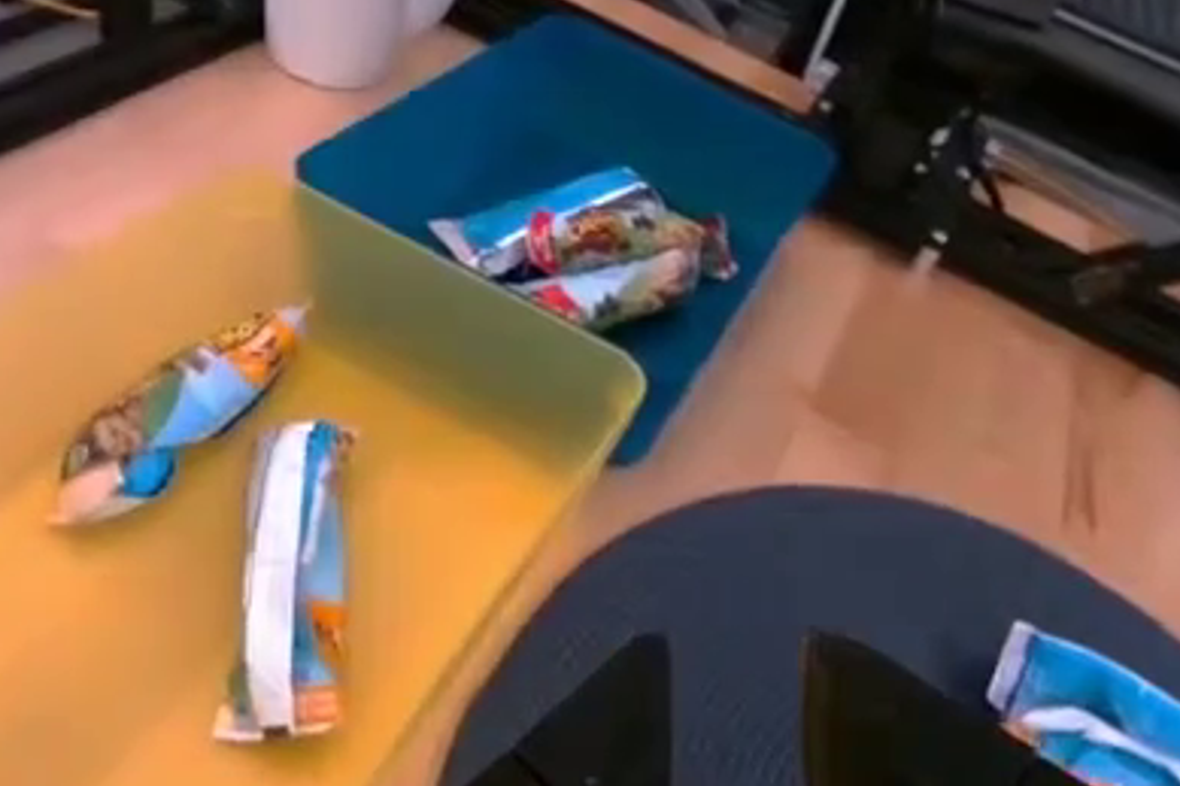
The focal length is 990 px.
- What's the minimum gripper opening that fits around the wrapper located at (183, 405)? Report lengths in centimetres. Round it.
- Best guess: 3 cm.
